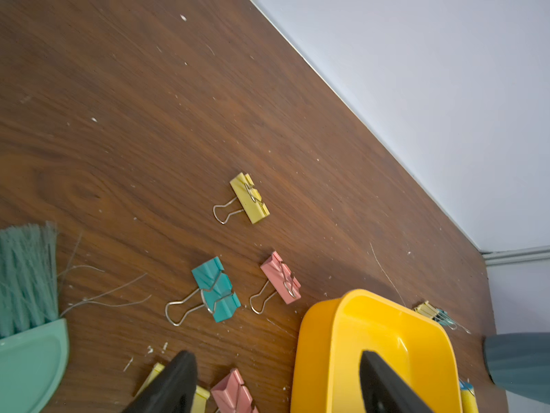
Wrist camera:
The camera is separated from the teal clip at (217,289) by 207 mm.
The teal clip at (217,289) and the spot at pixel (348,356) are 200 mm apart.
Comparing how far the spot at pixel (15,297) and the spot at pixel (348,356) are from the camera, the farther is the spot at pixel (348,356).
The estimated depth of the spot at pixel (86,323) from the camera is 162 mm.
